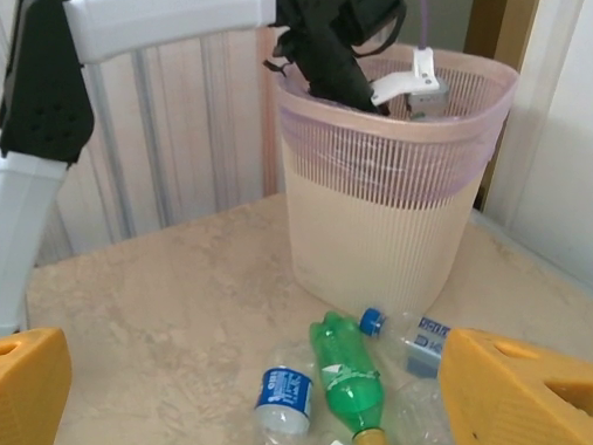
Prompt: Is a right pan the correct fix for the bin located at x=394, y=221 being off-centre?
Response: yes

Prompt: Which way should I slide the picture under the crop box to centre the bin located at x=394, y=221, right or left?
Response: left

